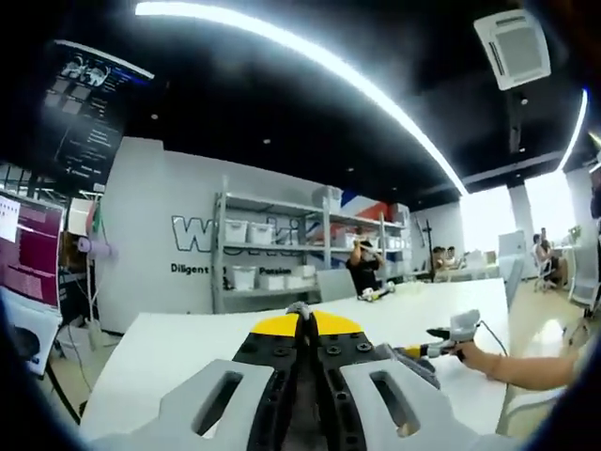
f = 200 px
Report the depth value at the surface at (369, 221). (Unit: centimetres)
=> 358.3 cm.
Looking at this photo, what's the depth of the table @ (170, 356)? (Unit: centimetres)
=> 38.3 cm.
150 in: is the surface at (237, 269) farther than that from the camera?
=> No.
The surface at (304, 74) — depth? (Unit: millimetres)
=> 1566 mm.
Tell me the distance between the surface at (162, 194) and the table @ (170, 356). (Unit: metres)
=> 2.446 m.
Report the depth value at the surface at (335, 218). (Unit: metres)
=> 3.302 m.
